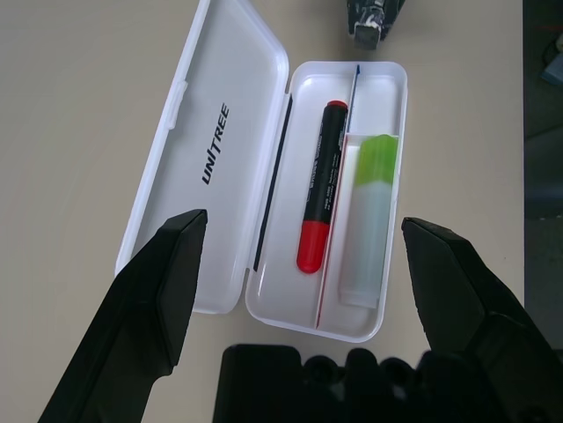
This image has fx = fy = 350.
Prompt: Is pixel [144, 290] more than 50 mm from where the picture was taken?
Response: Yes.

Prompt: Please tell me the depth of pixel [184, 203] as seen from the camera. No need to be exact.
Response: Around 192 mm.

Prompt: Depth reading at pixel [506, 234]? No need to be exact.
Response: Around 207 mm.

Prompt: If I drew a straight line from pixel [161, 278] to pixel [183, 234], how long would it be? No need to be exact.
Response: Around 19 mm.

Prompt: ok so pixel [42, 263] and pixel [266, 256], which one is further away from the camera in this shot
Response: Pixel [42, 263].

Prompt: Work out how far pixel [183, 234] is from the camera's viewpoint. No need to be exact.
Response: Around 100 mm.

